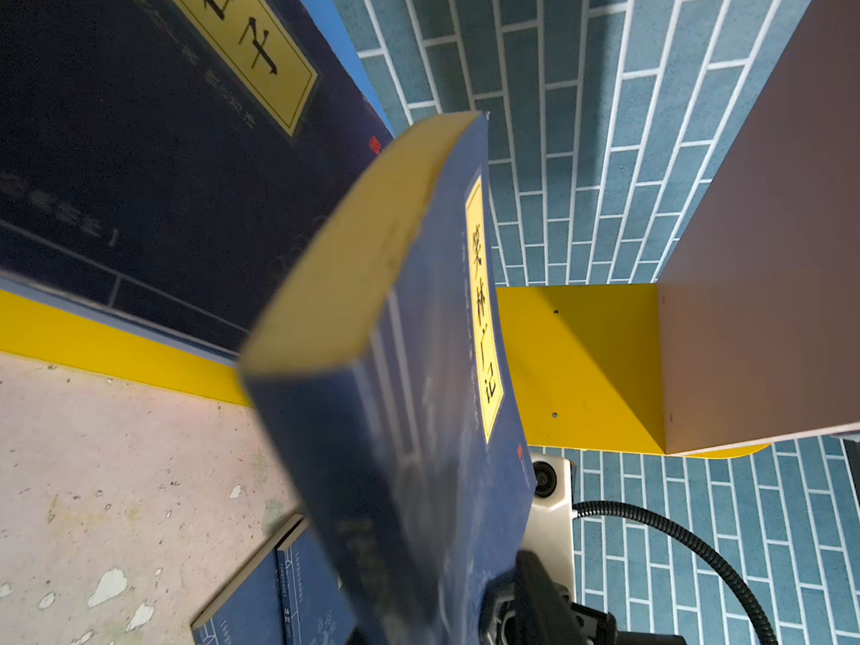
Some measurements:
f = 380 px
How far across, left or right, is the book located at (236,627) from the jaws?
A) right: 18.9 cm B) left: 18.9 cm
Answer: B
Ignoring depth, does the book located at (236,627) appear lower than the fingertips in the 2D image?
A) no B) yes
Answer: B
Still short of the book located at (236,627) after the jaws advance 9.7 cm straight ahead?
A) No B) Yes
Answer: B
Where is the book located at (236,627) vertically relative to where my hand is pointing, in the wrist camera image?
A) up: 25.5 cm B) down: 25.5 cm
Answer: B
